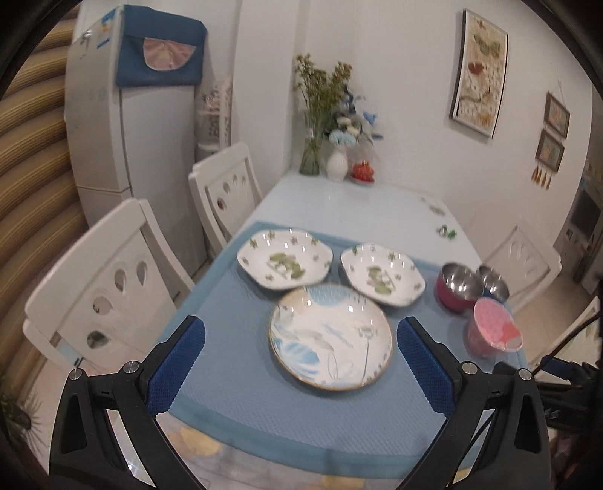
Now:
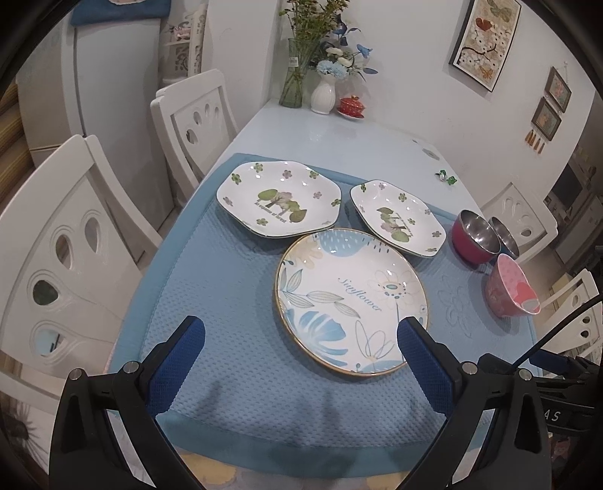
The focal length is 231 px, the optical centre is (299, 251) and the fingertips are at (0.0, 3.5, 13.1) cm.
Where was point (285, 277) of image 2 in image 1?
[279, 317]
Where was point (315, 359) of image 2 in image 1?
[293, 374]
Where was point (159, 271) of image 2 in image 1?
[189, 309]
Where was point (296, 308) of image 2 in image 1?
[283, 339]
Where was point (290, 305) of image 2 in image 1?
[280, 336]
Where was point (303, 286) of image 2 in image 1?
[292, 325]
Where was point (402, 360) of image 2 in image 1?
[361, 382]
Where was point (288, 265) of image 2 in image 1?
[282, 309]
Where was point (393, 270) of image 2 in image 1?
[368, 317]
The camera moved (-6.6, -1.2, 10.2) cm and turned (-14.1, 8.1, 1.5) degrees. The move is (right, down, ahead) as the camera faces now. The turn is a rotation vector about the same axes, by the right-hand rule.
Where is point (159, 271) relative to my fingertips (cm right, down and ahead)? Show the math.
In image 1: (189, 309)
Lens distortion: too large to triangulate
Estimated depth ≈ 24.7 cm
Right of the camera ≈ -17.2 cm
Down from the camera ≈ 2.5 cm
Offset = (right, down, depth) - fingertips = (-17.2, 2.5, 24.7) - (0.0, 3.5, 13.1) = (-17.2, -1.0, 11.6) cm
Would closing now pinch that exact spot? no
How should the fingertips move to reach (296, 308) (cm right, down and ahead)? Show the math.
In image 1: (283, 339)
Lens distortion: small
Corrected for the turn = (283, 339) rotated by (14.1, -8.1, -1.5) degrees = (253, 280)
Disparity in x = 253 - 296 = -43 px
Pixels from centre = 253 - 299 = -46 px
Depth = (focal length * move right - pixels from centre * move ahead) / disparity = (231 * (-6.6) - (-46) * 10.2) / (-43) = (-1524.6 - (-469.2)) / (-43) = -1055.4 / (-43) = 24.5 cm
Right of the camera ≈ -0.3 cm
Down from the camera ≈ 6.2 cm
Offset = (right, down, depth) - fingertips = (-0.3, 6.2, 24.5) - (0.0, 3.5, 13.1) = (-0.3, 2.7, 11.4) cm
Would closing now pinch that exact spot? no
